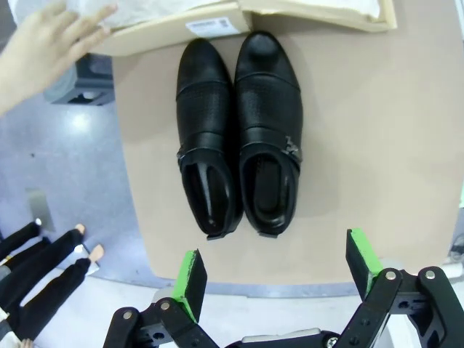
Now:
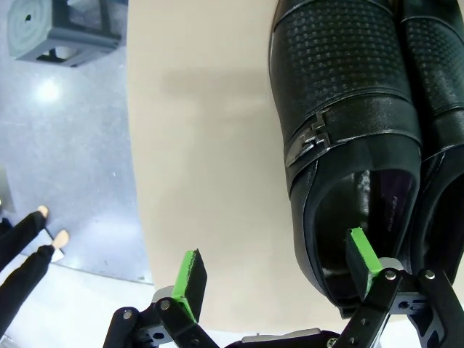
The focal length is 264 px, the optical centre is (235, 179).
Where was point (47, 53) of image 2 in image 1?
[77, 96]
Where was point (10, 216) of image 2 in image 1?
[50, 235]
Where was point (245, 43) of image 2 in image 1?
[169, 109]
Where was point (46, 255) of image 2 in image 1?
[83, 266]
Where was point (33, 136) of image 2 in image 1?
[69, 165]
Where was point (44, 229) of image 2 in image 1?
[81, 244]
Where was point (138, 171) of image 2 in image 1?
[130, 177]
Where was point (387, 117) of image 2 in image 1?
[200, 141]
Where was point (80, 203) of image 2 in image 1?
[113, 220]
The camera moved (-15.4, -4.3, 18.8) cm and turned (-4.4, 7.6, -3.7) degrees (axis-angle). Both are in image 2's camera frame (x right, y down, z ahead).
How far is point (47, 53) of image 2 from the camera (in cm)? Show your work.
In image 1: (77, 96)
Lens distortion: too large to triangulate
Depth: about 87.4 cm
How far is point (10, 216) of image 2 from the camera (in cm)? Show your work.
In image 1: (50, 235)
Lens distortion: too large to triangulate
Depth: about 146.2 cm
